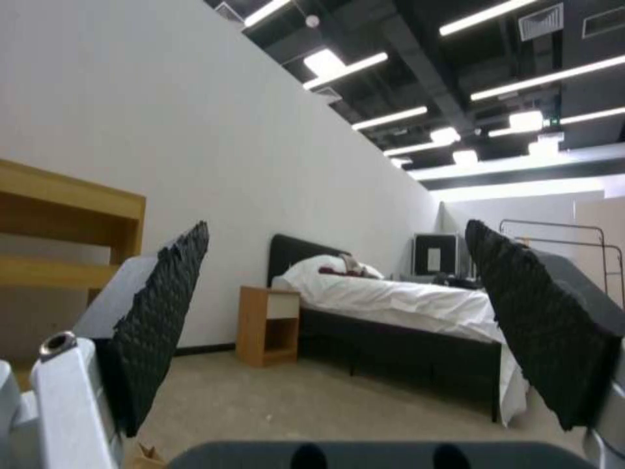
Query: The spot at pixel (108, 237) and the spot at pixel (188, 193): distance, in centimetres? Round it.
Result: 65 cm.
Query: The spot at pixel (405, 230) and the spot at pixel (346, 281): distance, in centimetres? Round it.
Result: 287 cm.
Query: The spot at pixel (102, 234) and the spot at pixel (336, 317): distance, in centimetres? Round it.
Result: 167 cm.
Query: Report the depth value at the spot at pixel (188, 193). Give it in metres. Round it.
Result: 2.43 m.
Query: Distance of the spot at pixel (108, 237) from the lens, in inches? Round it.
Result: 75 in.
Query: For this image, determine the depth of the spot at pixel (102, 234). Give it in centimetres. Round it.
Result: 185 cm.
